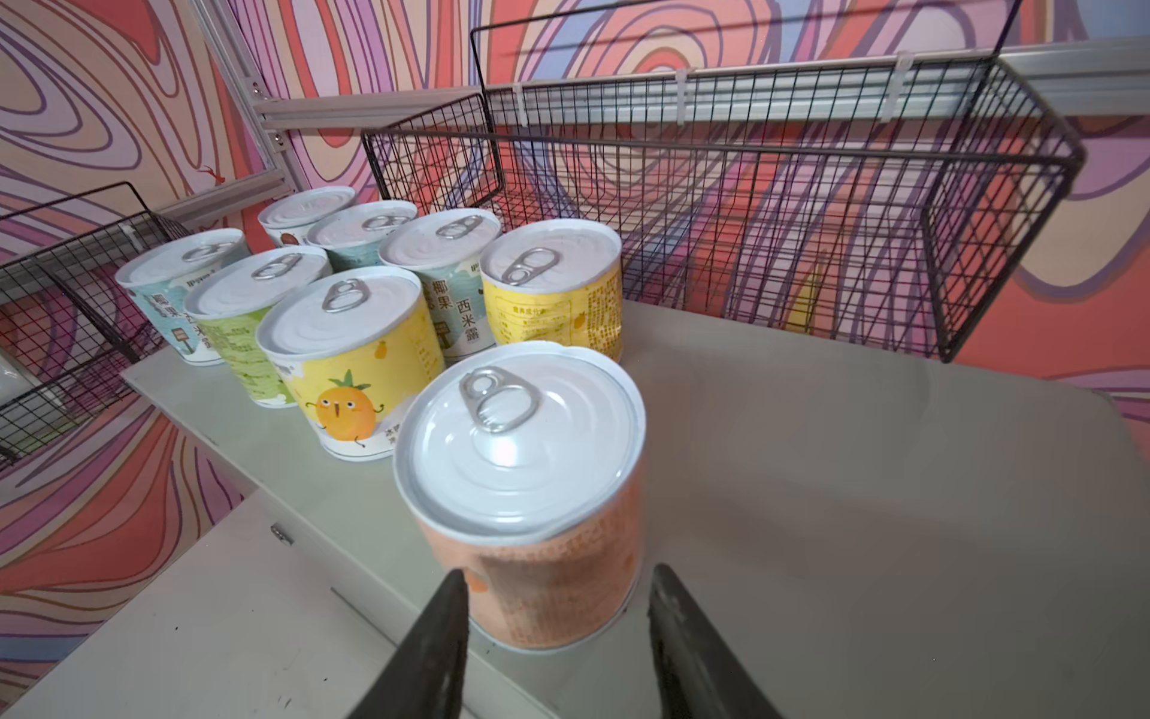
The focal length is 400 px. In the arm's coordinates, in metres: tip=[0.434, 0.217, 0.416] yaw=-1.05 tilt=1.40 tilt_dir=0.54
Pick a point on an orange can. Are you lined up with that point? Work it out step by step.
Orange can: at (522, 486)
Going straight down, the gripper lands at: (565, 676)
Error right in the image ≈ -0.004 m
Error up in the image ≈ 0.021 m
Image right, in the arm's axes = (cos(yaw), sin(yaw)) = (cos(-1.05), sin(-1.05)) = (0.498, -0.867)
Image up, in the arm's axes = (-sin(yaw), cos(yaw)) = (0.867, 0.498)
Move = error right × image right + error up × image up = -0.004 × (0.498, -0.867) + 0.021 × (0.867, 0.498) = (0.016, 0.014) m
Goal = tip + move = (0.434, 0.217) + (0.016, 0.014) = (0.450, 0.231) m
Distance to move = √(0.016² + 0.014²) = 0.021 m
Lined up (within 0.02 m)? 0.021 ≥ 0.02, so no
